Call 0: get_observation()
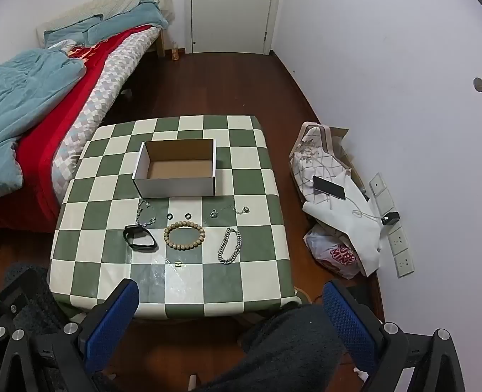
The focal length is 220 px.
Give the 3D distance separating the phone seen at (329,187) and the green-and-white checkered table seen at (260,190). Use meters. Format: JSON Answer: {"estimate_m": 0.478}
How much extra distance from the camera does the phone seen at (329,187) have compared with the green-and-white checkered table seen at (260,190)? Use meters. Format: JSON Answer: {"estimate_m": 0.348}
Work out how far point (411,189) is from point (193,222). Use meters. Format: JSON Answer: {"estimate_m": 0.775}
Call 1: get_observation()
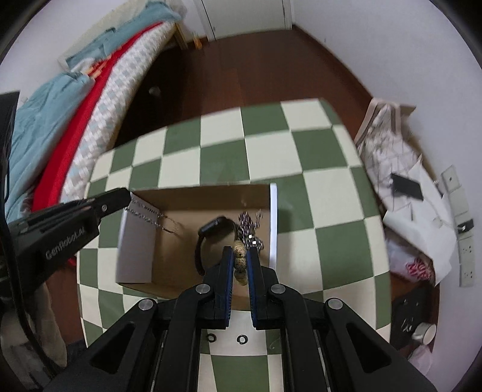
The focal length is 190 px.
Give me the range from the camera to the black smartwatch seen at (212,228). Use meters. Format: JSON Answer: {"estimate_m": 0.223}
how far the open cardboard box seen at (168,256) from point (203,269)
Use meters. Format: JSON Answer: {"estimate_m": 0.058}
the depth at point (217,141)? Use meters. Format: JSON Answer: {"estimate_m": 0.300}
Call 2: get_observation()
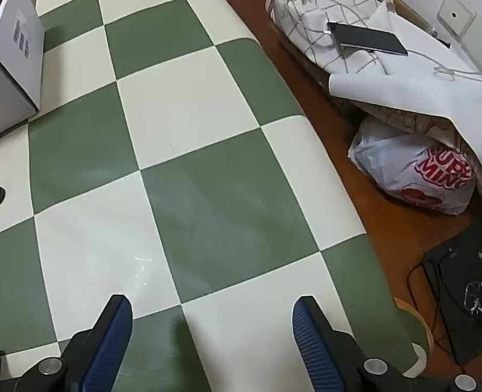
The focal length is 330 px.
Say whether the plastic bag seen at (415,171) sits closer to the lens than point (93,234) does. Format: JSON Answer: {"estimate": false}
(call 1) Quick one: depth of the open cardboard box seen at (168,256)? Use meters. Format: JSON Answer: {"estimate_m": 0.247}
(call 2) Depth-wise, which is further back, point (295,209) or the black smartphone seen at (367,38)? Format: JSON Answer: {"estimate": "black smartphone seen at (367,38)"}
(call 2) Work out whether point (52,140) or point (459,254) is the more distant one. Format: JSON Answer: {"estimate": "point (459,254)"}
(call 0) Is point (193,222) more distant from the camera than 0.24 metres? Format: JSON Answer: {"estimate": true}
